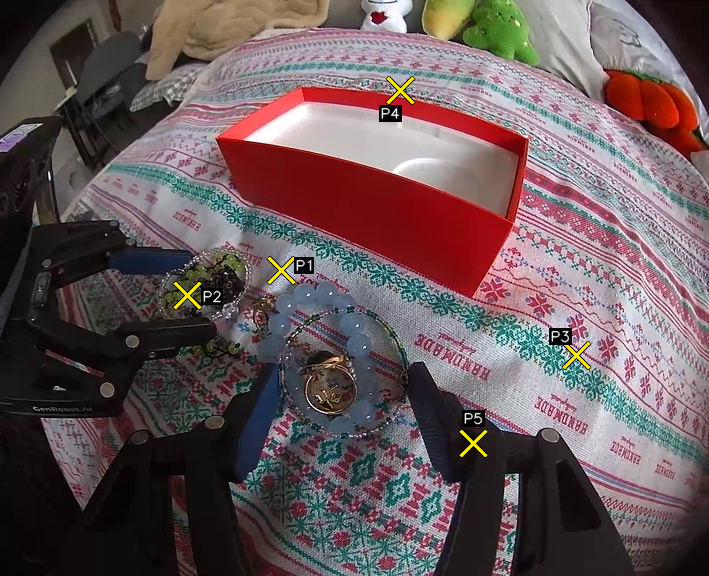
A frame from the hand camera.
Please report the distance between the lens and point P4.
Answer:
0.224 meters.
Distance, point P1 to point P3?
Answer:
0.176 meters.
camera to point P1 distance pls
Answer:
0.152 meters.
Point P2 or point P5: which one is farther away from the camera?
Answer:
Point P2.
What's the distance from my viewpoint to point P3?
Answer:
0.108 meters.
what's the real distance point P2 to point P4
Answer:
0.281 meters.
